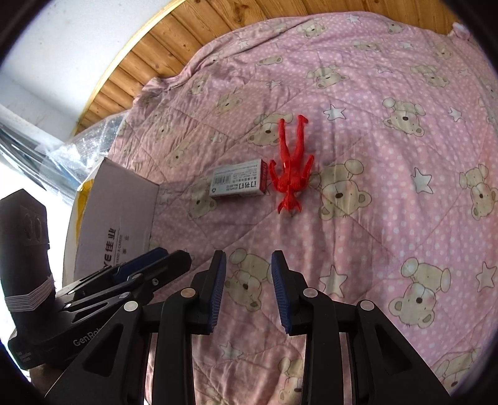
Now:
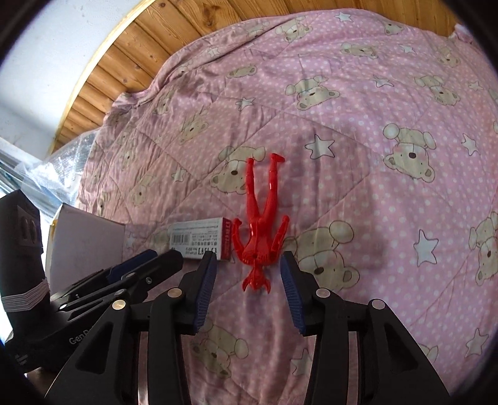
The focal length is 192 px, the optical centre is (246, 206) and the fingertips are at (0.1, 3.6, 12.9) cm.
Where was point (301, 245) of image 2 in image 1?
[324, 176]
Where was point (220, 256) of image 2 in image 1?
[258, 187]
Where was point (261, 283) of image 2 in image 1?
[293, 205]
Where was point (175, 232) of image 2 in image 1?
[216, 176]
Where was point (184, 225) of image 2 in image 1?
[225, 168]
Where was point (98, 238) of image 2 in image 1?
[134, 194]
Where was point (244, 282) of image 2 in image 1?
[279, 206]
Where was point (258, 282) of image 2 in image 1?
[291, 205]
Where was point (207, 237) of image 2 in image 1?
[248, 174]
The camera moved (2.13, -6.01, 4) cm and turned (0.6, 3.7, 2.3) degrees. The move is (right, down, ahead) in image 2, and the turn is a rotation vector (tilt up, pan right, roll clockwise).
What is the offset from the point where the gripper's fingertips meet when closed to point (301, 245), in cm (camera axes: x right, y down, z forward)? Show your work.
Same point in image 1: (324, 176)
Lens distortion: small
Without the rotation = (324, 176) rotated by (-0.6, -3.7, -2.3) degrees = (309, 176)
Disparity in y = 176 − 245 = -69 px
Pixels from centre = 176 − 206 = -30 px
Depth = (focal length × move down − pixels from centre × move ahead) / disparity = (192 × (-6.01) − (-30) × 4) / (-69) = (-1153.92 − (-120)) / (-69) = -1033.92 / (-69) = 15.0 cm
Right of the camera ≈ 4.5 cm
Down from the camera ≈ 3.1 cm
From the fingertips = (right, down, depth) − fingertips = (4.5, 3.1, 15.0) − (0.1, 3.6, 12.9) = (4.4, -0.5, 2.1) cm
Between the fingers? no
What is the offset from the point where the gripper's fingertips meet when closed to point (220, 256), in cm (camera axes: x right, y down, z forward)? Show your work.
Same point in image 1: (258, 187)
Lens distortion: small
Without the rotation = (258, 187) rotated by (-0.6, -3.7, -2.3) degrees = (245, 189)
Disparity in y = 189 − 256 = -67 px
Pixels from centre = 189 − 206 = -17 px
Depth = (focal length × move down − pixels from centre × move ahead) / disparity = (192 × (-6.01) − (-17) × 4) / (-67) = (-1153.92 − (-68)) / (-67) = -1085.92 / (-67) = 16.2 cm
Right of the camera ≈ -2.3 cm
Down from the camera ≈ 4.3 cm
From the fingertips = (right, down, depth) − fingertips = (-2.3, 4.3, 16.2) − (0.1, 3.6, 12.9) = (-2.4, 0.7, 3.3) cm
Between the fingers? no
